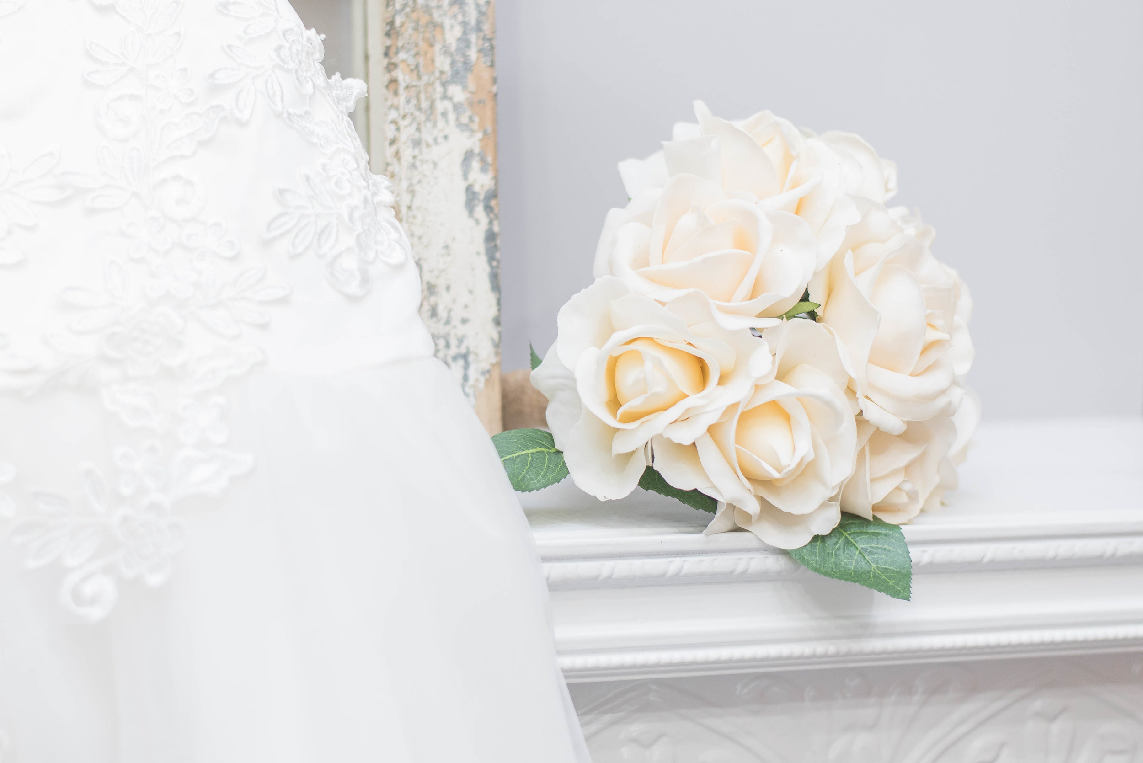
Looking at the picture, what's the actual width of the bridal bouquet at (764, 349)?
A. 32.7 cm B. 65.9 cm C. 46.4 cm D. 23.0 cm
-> D. 23.0 cm
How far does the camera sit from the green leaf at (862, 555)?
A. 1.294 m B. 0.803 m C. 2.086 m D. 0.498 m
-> D. 0.498 m
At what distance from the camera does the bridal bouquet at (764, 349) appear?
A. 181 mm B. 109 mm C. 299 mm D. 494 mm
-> D. 494 mm
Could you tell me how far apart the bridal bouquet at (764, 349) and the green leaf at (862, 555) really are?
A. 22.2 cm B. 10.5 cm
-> B. 10.5 cm
